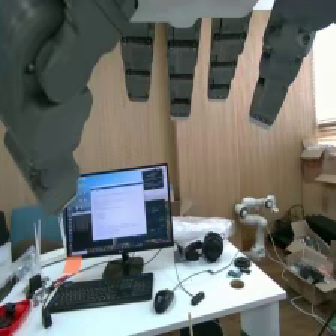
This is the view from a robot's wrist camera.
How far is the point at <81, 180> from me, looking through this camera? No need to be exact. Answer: 1.1m.
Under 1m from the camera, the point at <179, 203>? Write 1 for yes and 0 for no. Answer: 0
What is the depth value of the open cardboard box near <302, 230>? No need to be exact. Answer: 2.4m.
